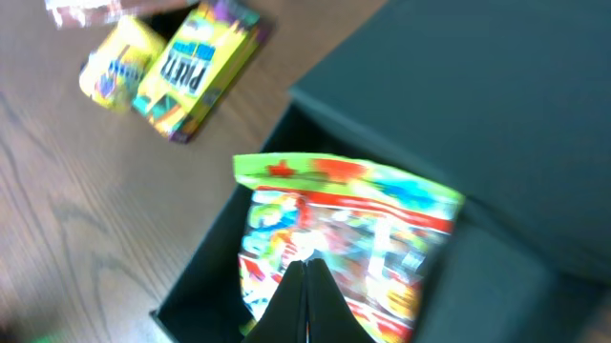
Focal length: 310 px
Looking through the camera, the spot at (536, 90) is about 19.0 cm away.
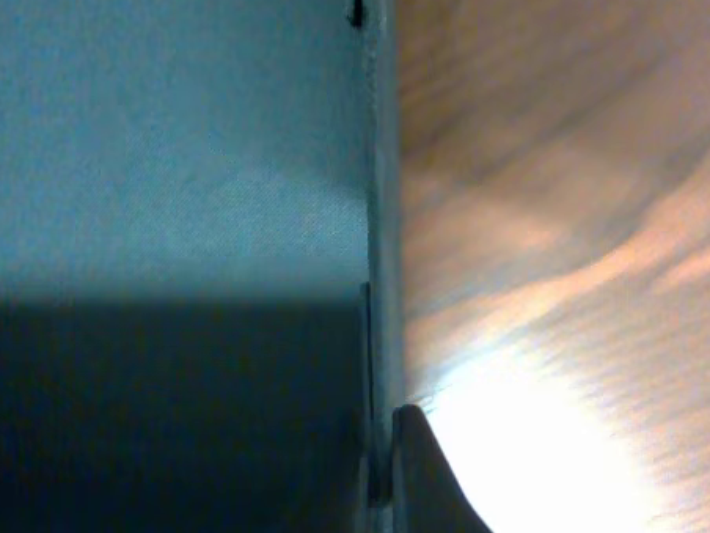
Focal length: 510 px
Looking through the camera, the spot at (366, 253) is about 16.2 cm away.
